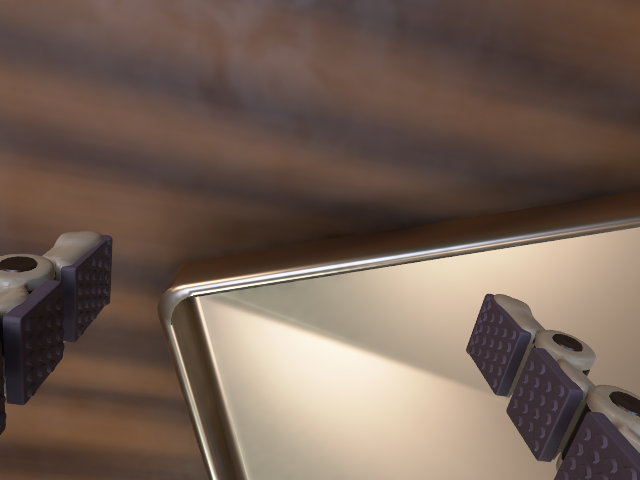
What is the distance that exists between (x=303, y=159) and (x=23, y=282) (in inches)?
5.85

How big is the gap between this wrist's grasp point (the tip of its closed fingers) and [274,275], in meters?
0.068

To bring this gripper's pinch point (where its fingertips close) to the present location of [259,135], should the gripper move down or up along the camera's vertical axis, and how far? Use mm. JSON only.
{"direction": "up", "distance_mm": 69}

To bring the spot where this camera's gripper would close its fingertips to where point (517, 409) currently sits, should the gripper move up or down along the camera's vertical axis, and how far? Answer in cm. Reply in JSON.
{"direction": "down", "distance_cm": 2.8}

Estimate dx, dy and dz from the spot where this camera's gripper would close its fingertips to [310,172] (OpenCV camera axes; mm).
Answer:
(1, -52, 86)

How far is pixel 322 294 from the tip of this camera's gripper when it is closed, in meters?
0.103

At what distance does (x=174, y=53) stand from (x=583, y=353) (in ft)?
0.650

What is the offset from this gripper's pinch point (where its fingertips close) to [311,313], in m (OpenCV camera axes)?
(0.001, 0.022, 0.106)

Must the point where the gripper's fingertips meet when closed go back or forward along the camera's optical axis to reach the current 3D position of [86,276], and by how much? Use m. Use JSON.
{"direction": "back", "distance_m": 0.026}

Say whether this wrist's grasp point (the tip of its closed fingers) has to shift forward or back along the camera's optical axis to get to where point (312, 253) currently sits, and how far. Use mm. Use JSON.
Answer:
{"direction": "forward", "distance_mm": 79}

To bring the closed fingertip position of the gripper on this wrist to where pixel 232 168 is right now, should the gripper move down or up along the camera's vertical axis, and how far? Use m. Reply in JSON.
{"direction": "up", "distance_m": 0.053}

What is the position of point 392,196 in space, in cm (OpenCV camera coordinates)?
(3.7, -2.2, 24.2)

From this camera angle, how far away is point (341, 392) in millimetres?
274

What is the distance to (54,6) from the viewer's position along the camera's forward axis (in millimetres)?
202

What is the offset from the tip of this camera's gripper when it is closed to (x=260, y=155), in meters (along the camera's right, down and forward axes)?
(-0.024, -0.060, 0.082)

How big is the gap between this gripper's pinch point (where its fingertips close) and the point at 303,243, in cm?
9.4

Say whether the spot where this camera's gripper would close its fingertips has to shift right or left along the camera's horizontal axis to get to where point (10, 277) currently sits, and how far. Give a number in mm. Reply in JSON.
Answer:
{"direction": "left", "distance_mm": 63}

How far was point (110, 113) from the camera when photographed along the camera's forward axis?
0.219 metres

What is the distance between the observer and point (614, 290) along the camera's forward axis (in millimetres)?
261

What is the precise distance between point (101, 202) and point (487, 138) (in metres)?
0.196
